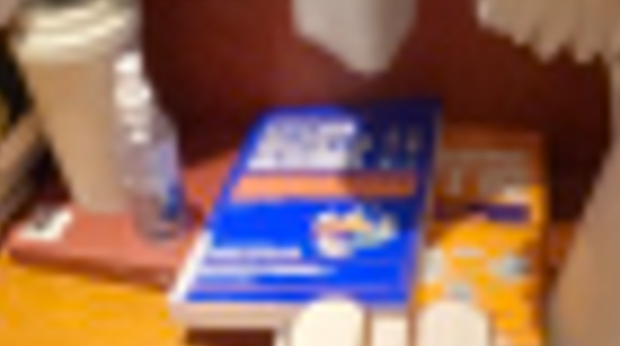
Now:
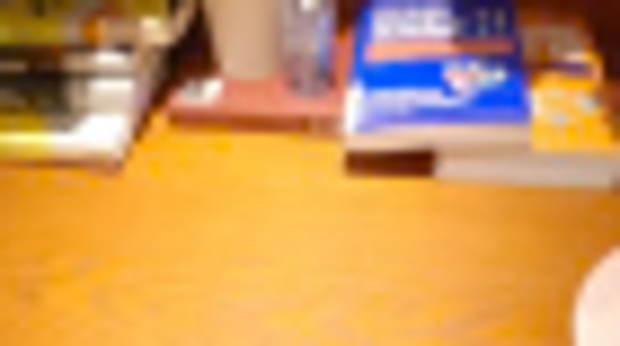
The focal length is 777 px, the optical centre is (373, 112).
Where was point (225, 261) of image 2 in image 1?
out of view
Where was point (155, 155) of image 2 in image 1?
out of view
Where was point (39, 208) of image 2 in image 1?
out of view
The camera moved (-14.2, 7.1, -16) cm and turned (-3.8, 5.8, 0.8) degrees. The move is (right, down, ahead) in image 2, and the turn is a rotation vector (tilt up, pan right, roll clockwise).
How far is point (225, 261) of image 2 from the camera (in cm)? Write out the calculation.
Same point in image 1: out of view, so can't triangulate
Estimated depth ≈ 54.5 cm
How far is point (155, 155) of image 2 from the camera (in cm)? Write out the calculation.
Same point in image 1: out of view, so can't triangulate
Estimated depth ≈ 64.0 cm
